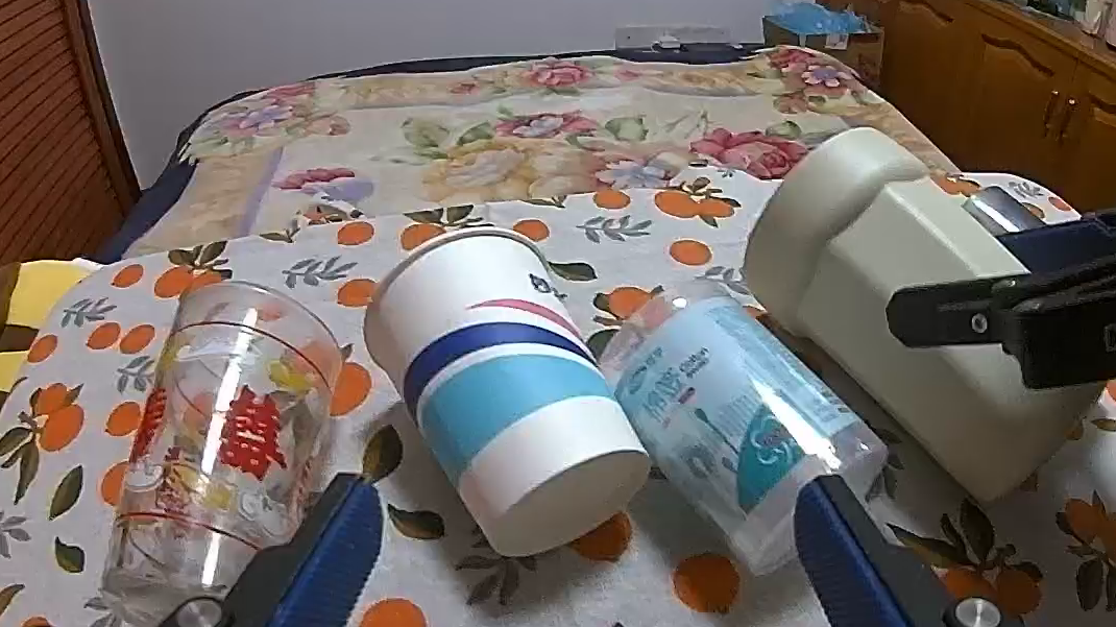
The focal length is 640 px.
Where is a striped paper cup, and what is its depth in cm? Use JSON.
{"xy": [501, 384], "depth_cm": 16.9}
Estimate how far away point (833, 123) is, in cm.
109.4
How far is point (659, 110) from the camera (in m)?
1.114
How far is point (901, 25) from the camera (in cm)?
165.5
